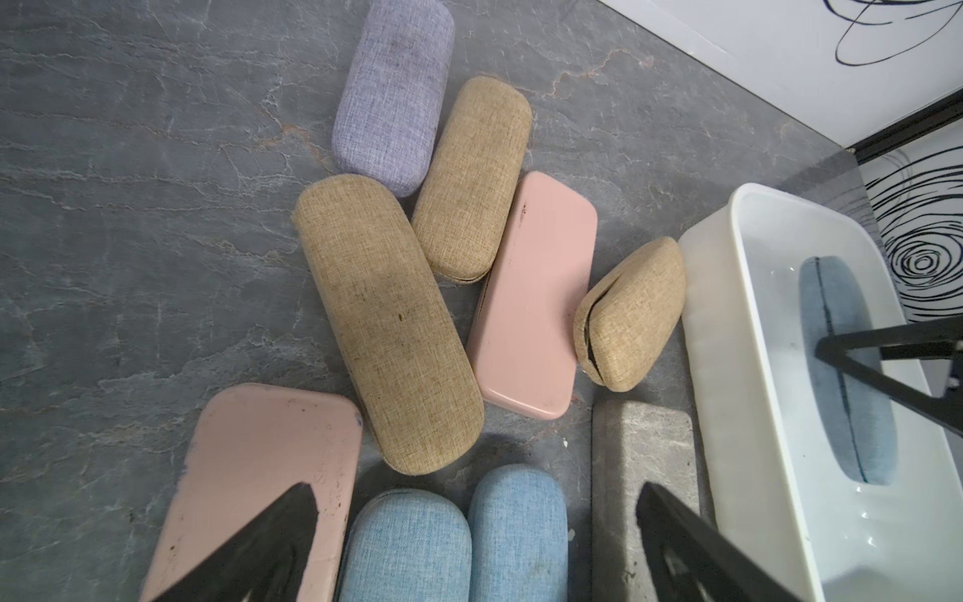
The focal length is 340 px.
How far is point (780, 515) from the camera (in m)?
0.216
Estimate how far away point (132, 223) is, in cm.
17.5
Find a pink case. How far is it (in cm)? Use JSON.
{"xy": [519, 349], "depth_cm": 20.8}
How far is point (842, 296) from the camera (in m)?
0.258
